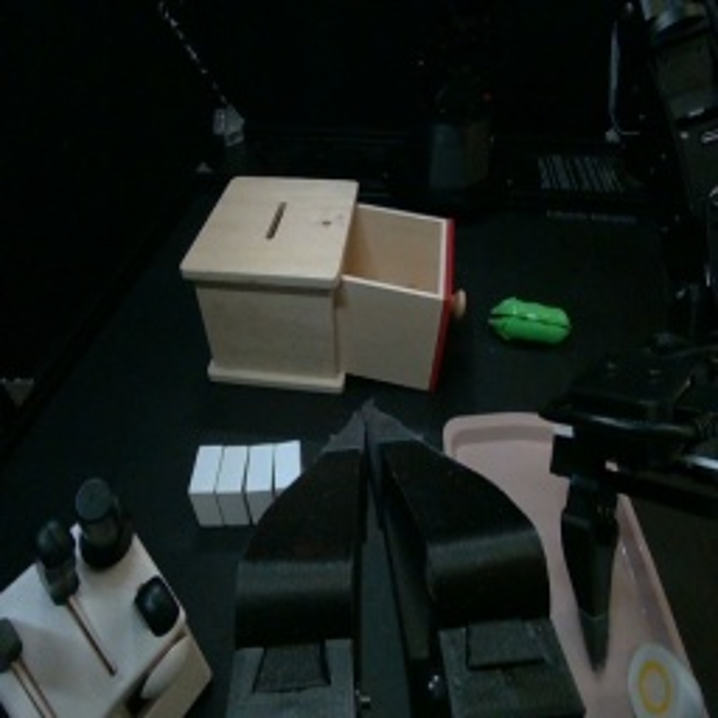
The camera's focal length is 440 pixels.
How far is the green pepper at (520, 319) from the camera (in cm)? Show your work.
True span ~ 8.9 cm
Edge pixels: (492, 316), (570, 326)
Apparent span = sqrt((570 - 492)**2 + (326 - 316)**2) = 79 px
Distance from the camera = focal length * true span / apparent span = 440 * 8.9 / 79 = 49.6 cm
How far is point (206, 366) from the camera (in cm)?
52.3
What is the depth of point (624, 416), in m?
0.215
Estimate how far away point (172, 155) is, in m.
0.813
